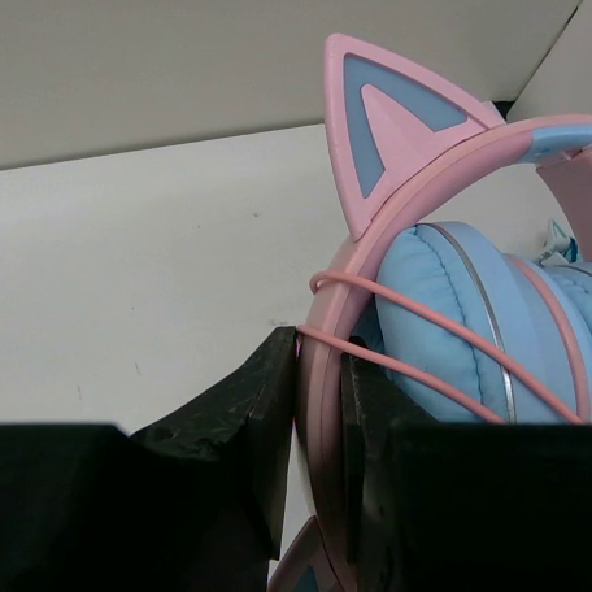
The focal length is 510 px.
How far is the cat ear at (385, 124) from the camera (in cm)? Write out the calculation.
True size ≈ 3.7 cm
Edges: (326, 50), (420, 168)
Size in pixels = √((420 − 326)² + (168 − 50)²) = 151 px
Depth = focal length × true size / size in pixels = 510 × 3.7 / 151 = 12.5 cm
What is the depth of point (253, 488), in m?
0.075
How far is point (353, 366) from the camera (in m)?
0.110
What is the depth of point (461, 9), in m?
0.734
